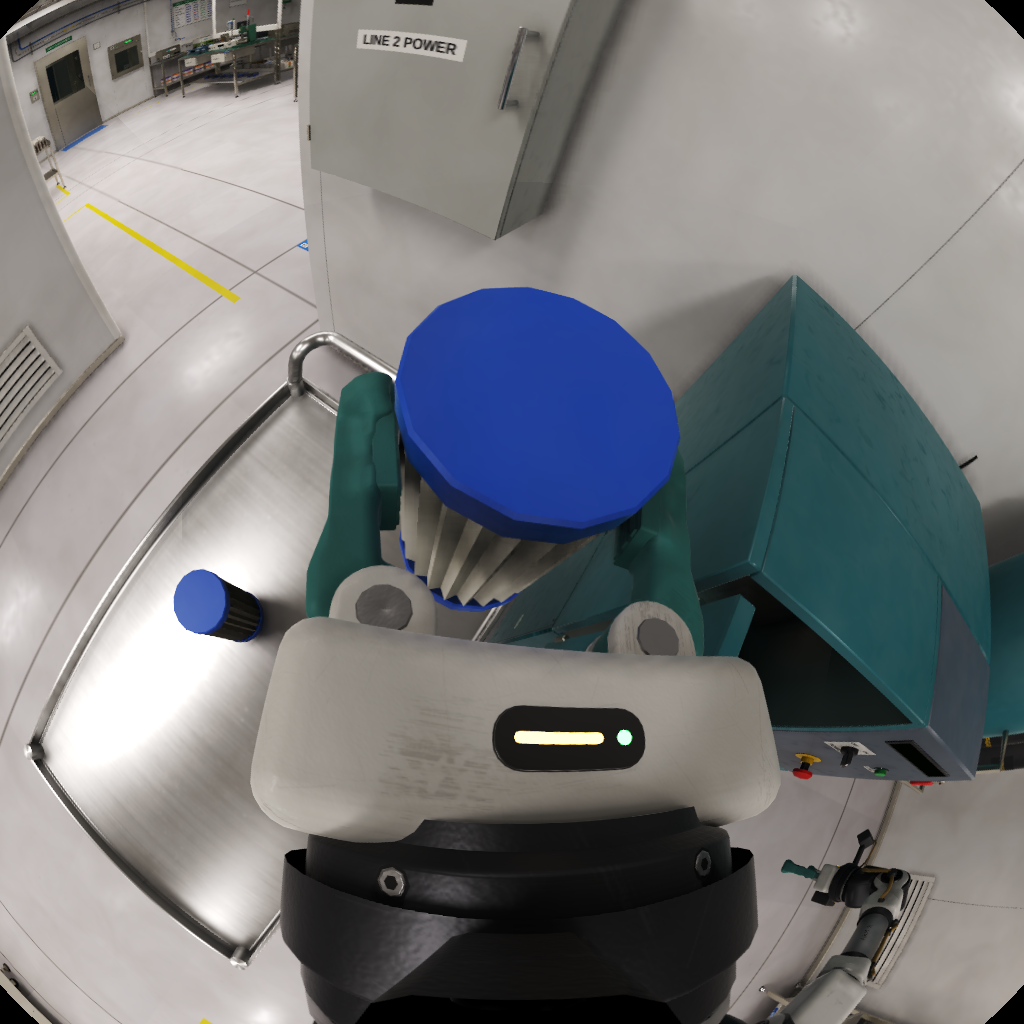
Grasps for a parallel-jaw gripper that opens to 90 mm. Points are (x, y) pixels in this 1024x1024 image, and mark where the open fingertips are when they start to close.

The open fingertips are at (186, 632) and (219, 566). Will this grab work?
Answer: Yes

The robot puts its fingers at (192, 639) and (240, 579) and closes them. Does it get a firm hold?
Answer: Yes

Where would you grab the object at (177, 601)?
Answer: [[202, 644], [223, 567]]

